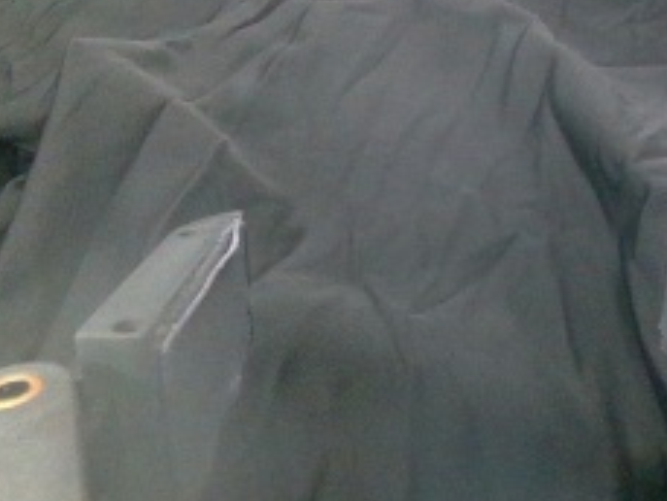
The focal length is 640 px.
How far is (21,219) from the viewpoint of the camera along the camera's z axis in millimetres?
170

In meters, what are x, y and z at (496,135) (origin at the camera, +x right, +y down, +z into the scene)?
(0.049, -0.035, 0.185)

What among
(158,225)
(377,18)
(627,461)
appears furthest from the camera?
(377,18)

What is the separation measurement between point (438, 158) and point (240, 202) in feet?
0.189

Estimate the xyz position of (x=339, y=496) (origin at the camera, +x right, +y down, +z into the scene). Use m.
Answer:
(0.002, 0.051, 0.134)

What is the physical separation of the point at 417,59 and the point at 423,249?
0.074 m

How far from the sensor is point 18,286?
16.7cm

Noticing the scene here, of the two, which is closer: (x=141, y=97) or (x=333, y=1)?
(x=141, y=97)

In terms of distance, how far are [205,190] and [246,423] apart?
0.062 m

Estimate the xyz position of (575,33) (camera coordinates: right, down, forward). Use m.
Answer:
(0.082, -0.073, 0.202)

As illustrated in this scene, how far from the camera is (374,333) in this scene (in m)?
0.152

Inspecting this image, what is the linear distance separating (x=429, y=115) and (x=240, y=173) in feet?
0.197

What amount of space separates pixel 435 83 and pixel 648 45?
0.227 ft

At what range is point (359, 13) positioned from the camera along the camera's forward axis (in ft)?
0.725

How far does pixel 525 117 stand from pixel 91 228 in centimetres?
12.5

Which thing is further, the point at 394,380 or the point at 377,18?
the point at 377,18

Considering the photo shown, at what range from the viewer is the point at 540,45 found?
188 millimetres

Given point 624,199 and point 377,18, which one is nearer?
point 624,199

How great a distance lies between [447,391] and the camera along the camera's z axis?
0.140 m

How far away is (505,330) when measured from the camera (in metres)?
0.147

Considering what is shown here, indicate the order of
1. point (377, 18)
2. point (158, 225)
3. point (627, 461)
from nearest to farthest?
point (627, 461), point (158, 225), point (377, 18)

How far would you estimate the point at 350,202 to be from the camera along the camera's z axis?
7.05 inches

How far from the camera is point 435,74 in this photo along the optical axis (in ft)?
0.656
